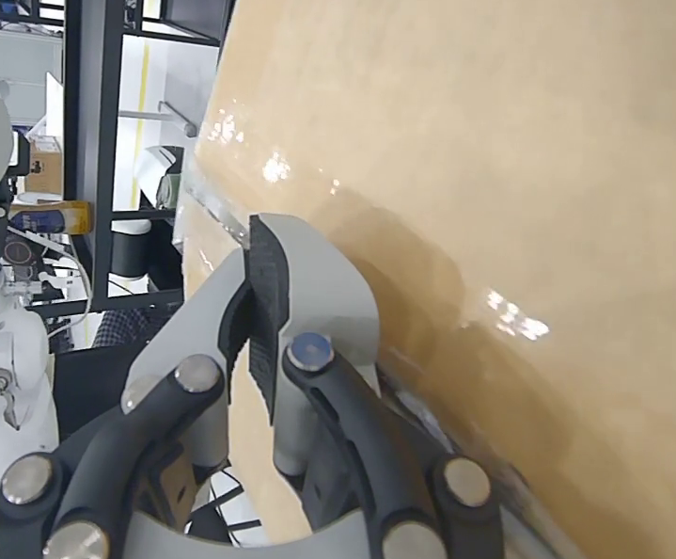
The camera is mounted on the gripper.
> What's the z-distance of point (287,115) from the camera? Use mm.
137 mm.
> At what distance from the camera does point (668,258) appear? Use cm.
7.9 cm.
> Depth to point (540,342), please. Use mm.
94 mm.
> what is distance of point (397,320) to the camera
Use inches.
4.6 in.
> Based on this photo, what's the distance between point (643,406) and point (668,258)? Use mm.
25 mm.
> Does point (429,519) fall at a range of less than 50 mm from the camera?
No.
